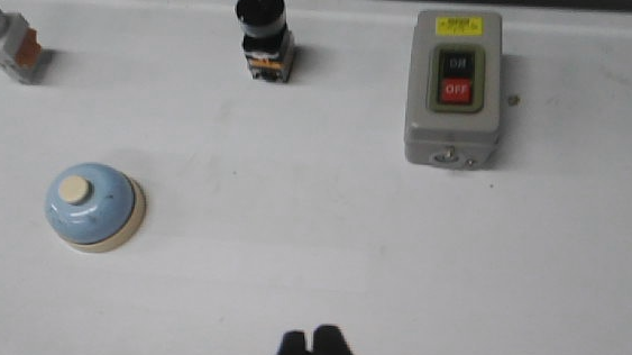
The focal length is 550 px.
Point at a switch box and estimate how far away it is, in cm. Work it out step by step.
Position in the image: (454, 79)
Endpoints: (449, 167), (458, 12)
Size in the image = sqrt((458 - 449)^2 + (167 - 12)^2) = 155 px
Real size: about 10.6 cm
Distance = focal length * real size / size in the image = 550 * 10.6 / 155 = 37.6 cm
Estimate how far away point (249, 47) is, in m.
0.401
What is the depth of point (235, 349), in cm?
35.6
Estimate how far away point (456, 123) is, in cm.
35.0
